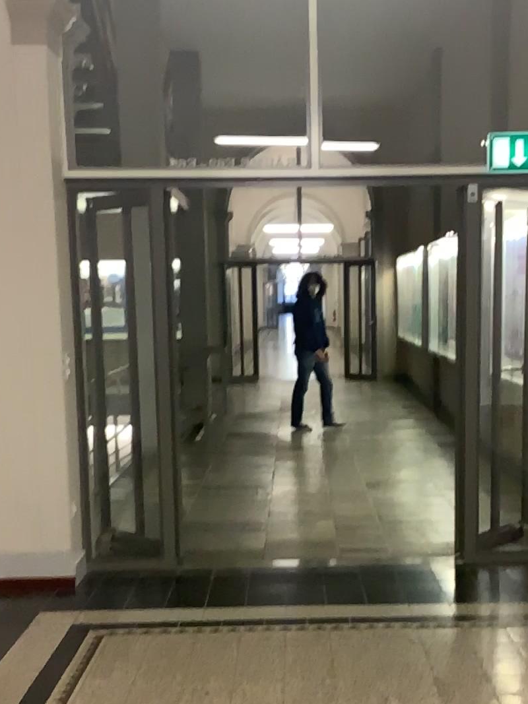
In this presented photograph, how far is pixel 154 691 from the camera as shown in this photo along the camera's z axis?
3.98 m

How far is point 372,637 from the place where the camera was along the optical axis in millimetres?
4557

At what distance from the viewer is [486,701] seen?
3.80 meters

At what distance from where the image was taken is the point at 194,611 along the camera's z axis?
4864 mm

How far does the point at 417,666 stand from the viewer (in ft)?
13.7
